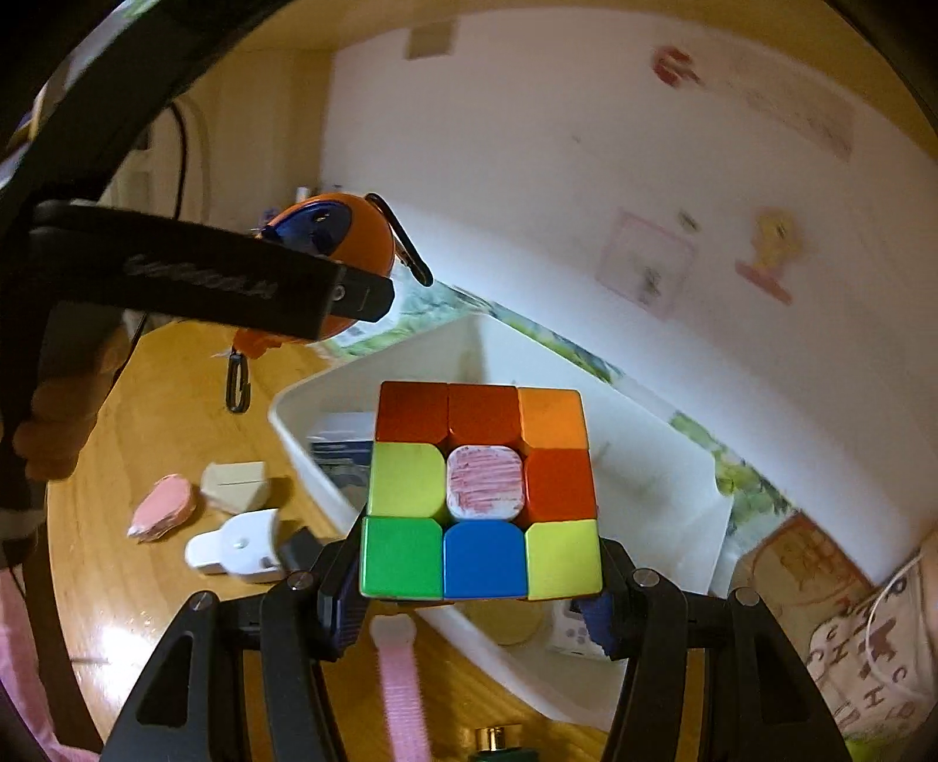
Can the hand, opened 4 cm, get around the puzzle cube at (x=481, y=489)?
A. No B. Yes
B
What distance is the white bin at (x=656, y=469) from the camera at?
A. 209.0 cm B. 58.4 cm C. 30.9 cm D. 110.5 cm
C
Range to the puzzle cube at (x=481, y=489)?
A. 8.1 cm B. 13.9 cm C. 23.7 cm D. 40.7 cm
A
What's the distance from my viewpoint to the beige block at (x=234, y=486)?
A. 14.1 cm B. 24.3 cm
B
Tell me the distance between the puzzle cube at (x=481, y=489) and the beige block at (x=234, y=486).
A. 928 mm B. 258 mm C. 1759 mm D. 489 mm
B
